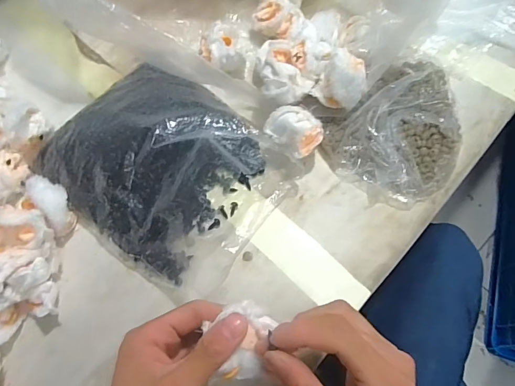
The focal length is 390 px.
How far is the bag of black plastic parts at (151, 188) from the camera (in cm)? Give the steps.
Edges: (94, 100), (236, 253)
True size ≈ 20.7 cm
Apparent size = √((236 - 94)² + (253 - 100)²) = 209 px
Distance = focal length × true size / apparent size = 390 × 20.7 / 209 = 38.6 cm
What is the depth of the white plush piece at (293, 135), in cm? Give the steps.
Edges: (272, 112), (315, 148)
True size ≈ 5.8 cm
Apparent size = √((315 - 272)² + (148 - 112)²) = 56 px
Distance = focal length × true size / apparent size = 390 × 5.8 / 56 = 40.4 cm
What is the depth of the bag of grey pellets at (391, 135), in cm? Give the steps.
Edges: (406, 61), (406, 209)
True size ≈ 15.6 cm
Apparent size = 209 - 61 = 148 px
Distance = focal length × true size / apparent size = 390 × 15.6 / 148 = 41.1 cm
